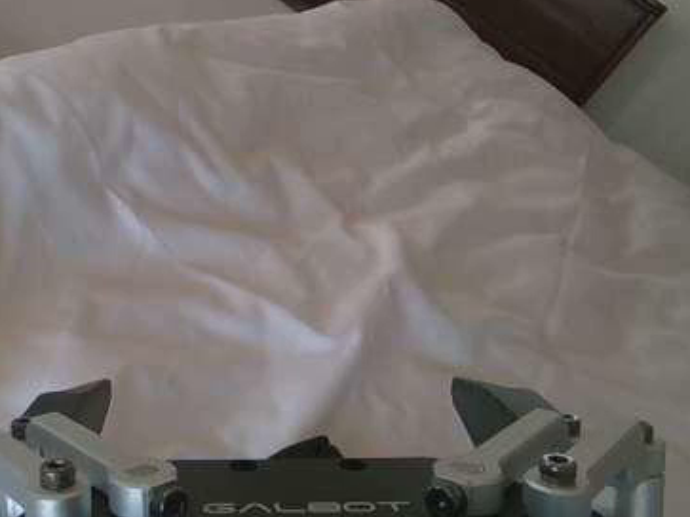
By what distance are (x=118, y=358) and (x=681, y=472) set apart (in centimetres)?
48.1

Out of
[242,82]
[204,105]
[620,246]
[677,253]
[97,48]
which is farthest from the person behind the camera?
[677,253]

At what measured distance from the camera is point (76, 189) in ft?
1.469

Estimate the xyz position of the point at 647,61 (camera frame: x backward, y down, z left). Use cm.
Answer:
(-342.2, -86.3, -130.3)

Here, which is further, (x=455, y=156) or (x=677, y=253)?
(x=677, y=253)

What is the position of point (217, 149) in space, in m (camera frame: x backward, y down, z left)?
(-0.573, -0.085, 0.099)

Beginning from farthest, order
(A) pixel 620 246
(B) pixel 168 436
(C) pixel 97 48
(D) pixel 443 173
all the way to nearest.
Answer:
(A) pixel 620 246 → (D) pixel 443 173 → (C) pixel 97 48 → (B) pixel 168 436

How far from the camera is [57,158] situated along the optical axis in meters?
0.439

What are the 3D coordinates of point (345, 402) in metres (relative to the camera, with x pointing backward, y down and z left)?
(-0.451, 0.084, 0.001)

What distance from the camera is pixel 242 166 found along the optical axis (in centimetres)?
59.0

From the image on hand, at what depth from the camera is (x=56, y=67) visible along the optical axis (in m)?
0.479

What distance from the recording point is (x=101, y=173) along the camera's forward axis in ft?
1.538

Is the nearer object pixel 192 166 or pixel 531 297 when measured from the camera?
pixel 192 166

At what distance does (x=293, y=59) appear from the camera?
82.2cm

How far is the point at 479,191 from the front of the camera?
34.45 inches

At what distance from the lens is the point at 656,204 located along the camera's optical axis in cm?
134.4

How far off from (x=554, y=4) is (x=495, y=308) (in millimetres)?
2672

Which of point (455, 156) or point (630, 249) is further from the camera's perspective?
point (630, 249)

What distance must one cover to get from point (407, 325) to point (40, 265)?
25.5 cm

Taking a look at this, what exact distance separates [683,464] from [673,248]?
0.599 m

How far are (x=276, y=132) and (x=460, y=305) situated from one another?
0.741 ft

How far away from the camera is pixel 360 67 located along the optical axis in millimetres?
969

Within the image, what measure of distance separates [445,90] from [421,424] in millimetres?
842
